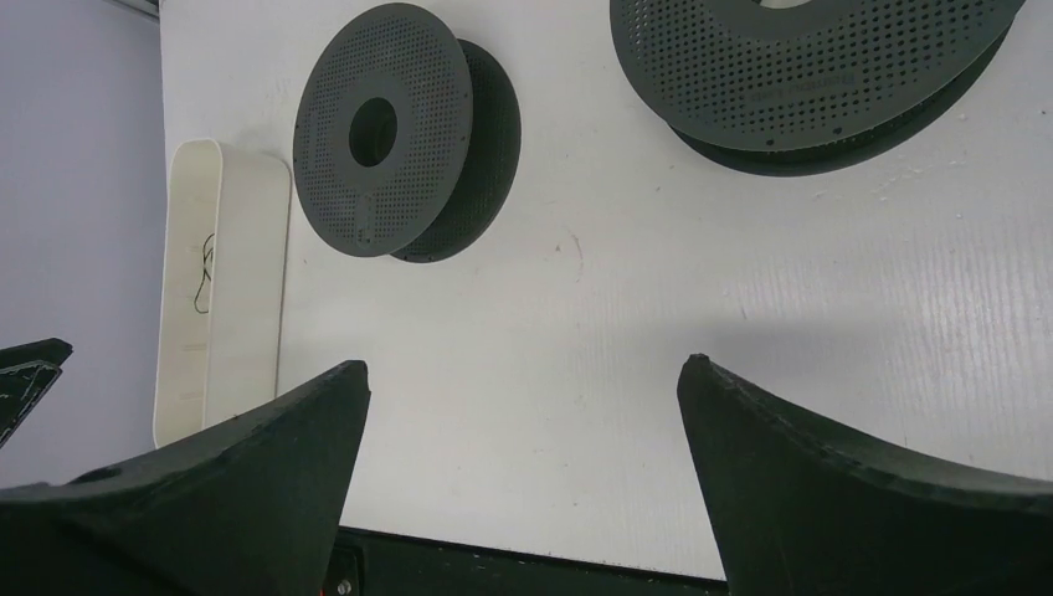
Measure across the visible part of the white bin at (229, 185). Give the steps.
Actual span ≈ 12.8 cm
Opposite edges: (163, 291), (281, 299)
Span in the image = √((281 - 163)² + (299 - 291)²) = 118 px
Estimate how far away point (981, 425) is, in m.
0.28
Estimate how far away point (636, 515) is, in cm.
37.5
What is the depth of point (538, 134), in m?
0.42
